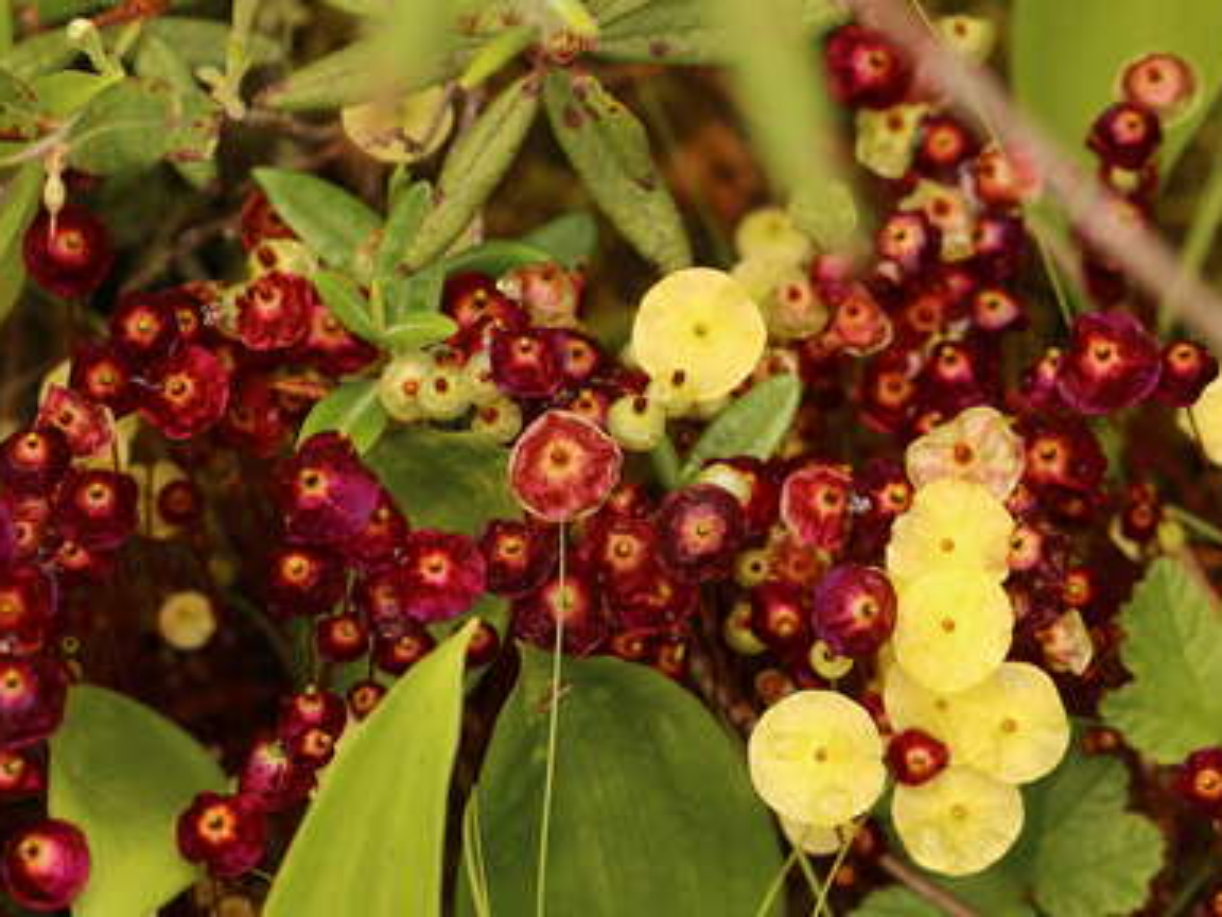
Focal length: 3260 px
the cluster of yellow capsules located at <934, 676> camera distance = 11.2 in
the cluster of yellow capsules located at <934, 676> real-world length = 1.5 in
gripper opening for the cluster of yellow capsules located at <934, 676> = 1.0 in
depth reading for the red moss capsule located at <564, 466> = 11.1 in
